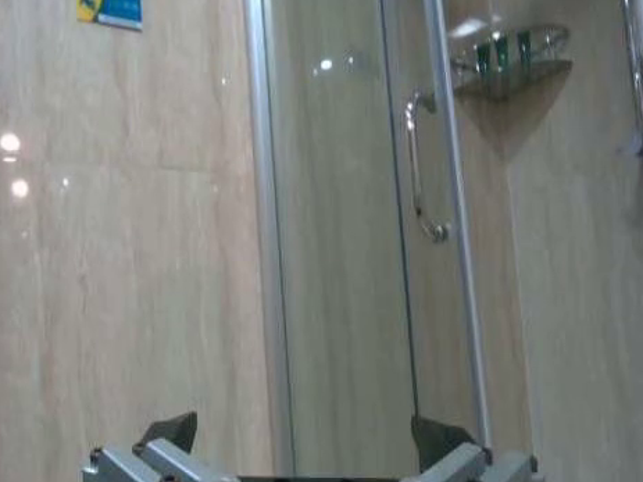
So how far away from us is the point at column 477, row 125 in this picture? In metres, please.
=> 1.399 metres
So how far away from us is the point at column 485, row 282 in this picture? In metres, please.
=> 1.311 metres
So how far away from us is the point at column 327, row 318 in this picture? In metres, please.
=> 0.814 metres
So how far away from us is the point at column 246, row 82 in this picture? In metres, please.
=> 0.988 metres
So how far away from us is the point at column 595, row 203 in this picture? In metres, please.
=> 1.245 metres
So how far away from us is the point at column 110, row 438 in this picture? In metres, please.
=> 0.748 metres
